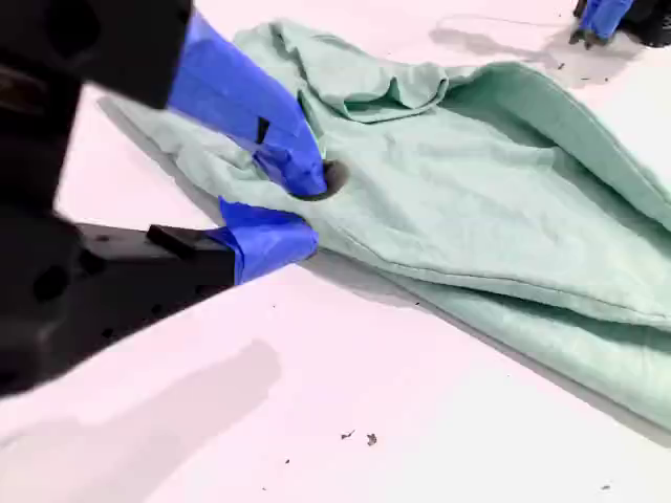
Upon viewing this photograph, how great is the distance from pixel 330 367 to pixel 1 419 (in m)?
0.090

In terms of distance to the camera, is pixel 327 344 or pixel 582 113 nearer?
pixel 327 344

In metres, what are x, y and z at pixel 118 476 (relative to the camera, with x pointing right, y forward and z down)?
(-0.061, 0.117, 0.065)

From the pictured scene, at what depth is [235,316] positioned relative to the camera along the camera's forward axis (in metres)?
0.156

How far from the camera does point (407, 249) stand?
0.174 m

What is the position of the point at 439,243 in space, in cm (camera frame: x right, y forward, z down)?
(3.3, 18.4, 0.0)

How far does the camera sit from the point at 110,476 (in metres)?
0.117

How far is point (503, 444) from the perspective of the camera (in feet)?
0.435

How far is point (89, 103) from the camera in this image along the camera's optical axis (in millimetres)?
253

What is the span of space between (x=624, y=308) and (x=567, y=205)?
0.250ft

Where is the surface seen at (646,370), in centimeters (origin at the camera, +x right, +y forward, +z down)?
(9.3, 14.9, 4.6)

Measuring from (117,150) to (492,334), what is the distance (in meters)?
0.196

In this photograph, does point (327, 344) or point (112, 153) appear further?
point (112, 153)

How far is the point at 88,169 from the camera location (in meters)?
0.210

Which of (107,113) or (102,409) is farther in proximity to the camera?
(107,113)

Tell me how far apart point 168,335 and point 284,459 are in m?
0.058

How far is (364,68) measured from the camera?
0.279 metres

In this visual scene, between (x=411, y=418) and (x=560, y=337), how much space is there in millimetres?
60

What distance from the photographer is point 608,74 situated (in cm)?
35.8

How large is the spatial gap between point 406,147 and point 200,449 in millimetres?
179

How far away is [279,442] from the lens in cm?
12.7
